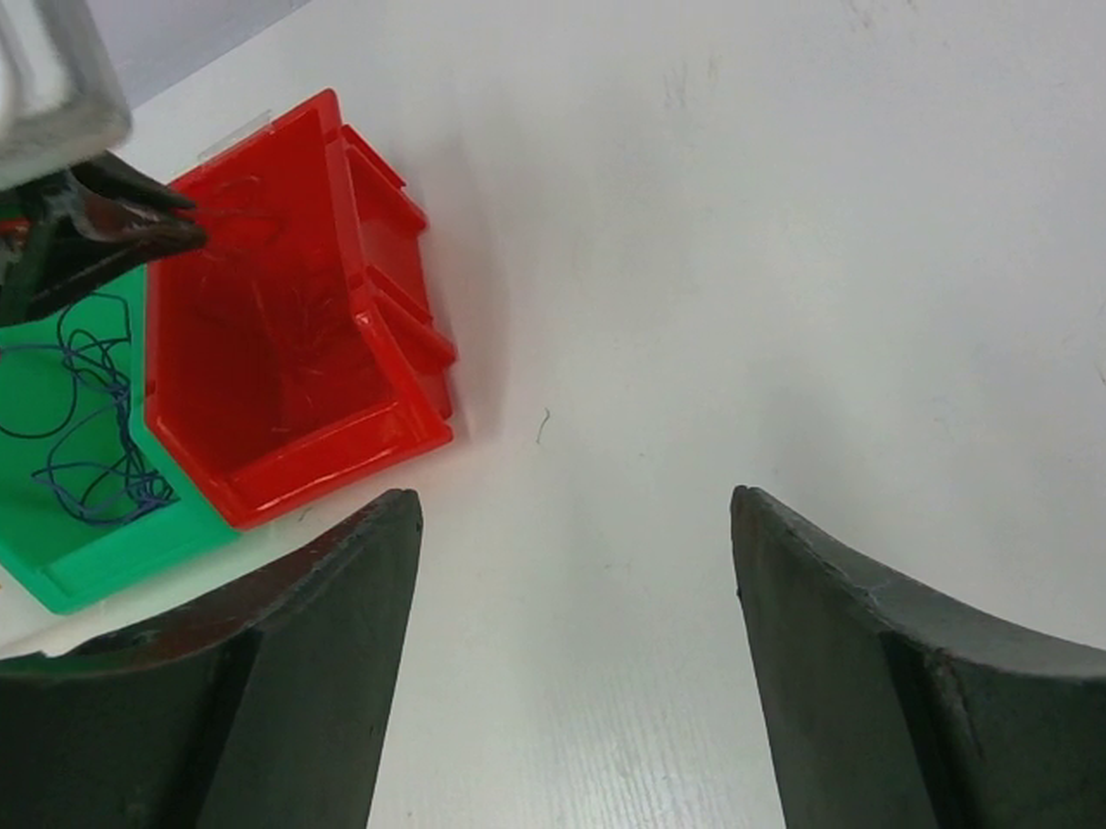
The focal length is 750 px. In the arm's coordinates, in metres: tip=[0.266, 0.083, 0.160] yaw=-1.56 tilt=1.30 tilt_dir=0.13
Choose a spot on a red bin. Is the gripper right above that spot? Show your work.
Red bin: pixel (299, 354)
Going straight down, the gripper lands at: (739, 604)
Error right in the image ≈ -0.232 m
Error up in the image ≈ 0.149 m
Image right, in the arm's axes = (cos(yaw), sin(yaw)) = (cos(-1.56), sin(-1.56)) = (0.011, -1.000)
Image up, in the arm's axes = (-sin(yaw), cos(yaw)) = (1.000, 0.011)
Move = error right · image right + error up · image up = -0.232 · (0.011, -1.000) + 0.149 · (1.000, 0.011) = (0.146, 0.234) m
New position = tip + move = (0.266, 0.083) + (0.146, 0.234) = (0.412, 0.317) m
Length of the move = √(0.146² + 0.234²) = 0.276 m
Lined up (within 0.02 m)? 0.276 ≥ 0.02, so no
